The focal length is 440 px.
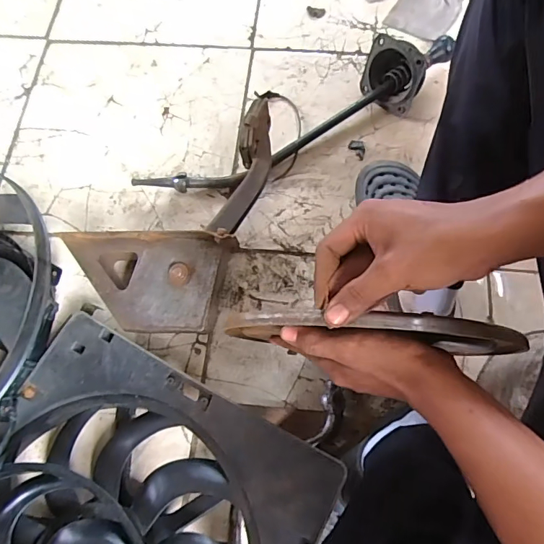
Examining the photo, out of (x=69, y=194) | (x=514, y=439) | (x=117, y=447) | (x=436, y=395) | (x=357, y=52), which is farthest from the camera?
(x=357, y=52)

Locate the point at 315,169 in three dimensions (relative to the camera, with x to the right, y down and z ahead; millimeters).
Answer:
(72, -170, 724)

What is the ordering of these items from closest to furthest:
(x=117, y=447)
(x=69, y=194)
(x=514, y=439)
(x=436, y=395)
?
(x=514, y=439), (x=436, y=395), (x=117, y=447), (x=69, y=194)

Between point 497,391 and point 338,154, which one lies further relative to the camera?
point 338,154

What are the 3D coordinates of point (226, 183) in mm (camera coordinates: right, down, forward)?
(-73, -143, 710)

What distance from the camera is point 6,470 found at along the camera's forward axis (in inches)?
19.58

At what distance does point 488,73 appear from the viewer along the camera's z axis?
1.324 feet

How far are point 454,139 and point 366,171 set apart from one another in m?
0.214

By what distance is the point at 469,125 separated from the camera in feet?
1.433

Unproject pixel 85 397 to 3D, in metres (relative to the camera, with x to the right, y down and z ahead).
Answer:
(-0.239, 0.162, 0.563)

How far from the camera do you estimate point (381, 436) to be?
51.5 cm

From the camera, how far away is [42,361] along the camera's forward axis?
1.888 feet

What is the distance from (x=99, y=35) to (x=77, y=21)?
0.059m

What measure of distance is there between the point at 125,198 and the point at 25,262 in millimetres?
187

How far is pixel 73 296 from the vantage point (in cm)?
65.5

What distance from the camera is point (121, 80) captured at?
781mm

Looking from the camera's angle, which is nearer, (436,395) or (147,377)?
(436,395)

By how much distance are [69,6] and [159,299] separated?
25.43 inches

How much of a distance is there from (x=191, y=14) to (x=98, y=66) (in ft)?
0.650

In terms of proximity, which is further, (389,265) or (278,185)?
(278,185)

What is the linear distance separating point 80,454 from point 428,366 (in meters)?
0.488

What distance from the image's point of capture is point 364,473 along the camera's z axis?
1.559 ft

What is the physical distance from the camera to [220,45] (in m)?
0.807
